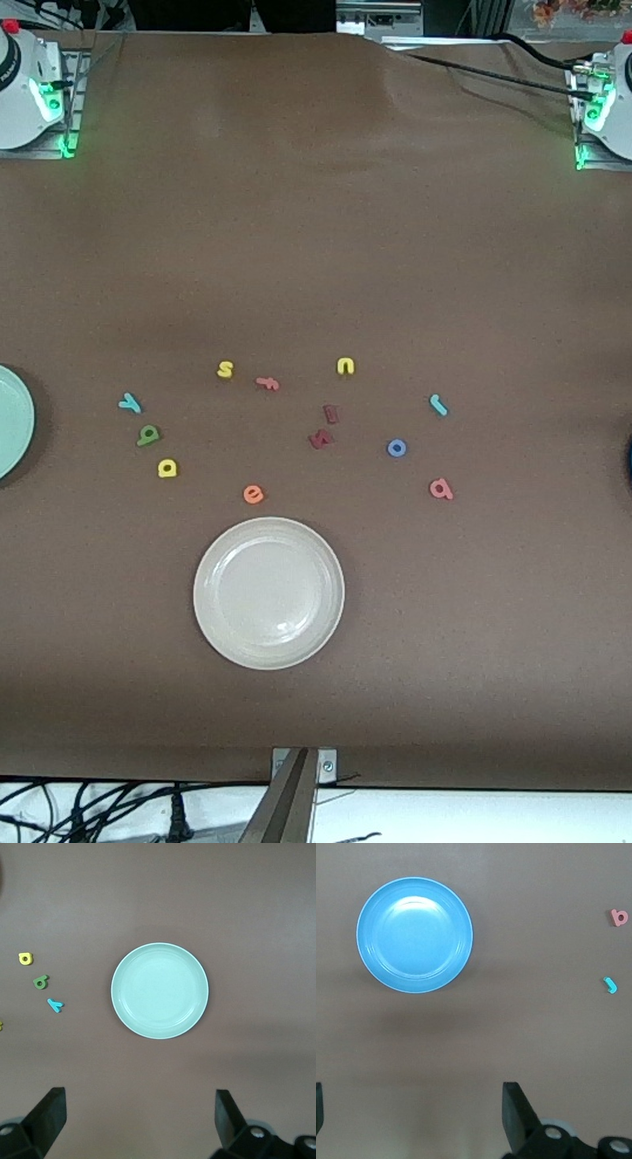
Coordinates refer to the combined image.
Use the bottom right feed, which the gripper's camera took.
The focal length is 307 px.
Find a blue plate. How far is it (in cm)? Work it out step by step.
Location: (414, 933)
Endpoints: (356, 935), (473, 935)
Apparent size = 473 - 356 = 117 px
True size: about 19.8 cm
Depth = focal length * true size / apparent size = 307 * 19.8 / 117 = 52.0 cm
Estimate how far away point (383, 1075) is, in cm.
60.0
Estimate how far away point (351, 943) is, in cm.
54.5
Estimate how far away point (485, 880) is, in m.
0.527
